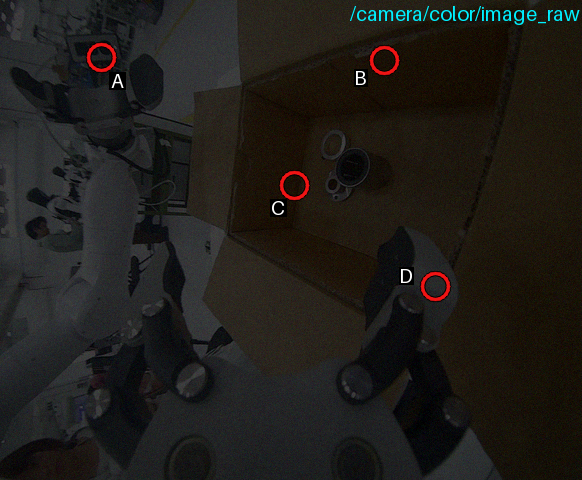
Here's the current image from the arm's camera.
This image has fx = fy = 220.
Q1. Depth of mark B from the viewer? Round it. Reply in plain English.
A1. The camera is 18 cm from mark B.

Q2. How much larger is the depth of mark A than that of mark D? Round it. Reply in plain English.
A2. Estimated 20 cm.

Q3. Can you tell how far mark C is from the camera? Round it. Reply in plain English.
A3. I'd say 43 cm.

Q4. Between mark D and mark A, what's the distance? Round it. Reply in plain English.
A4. My estimate is 44 cm.

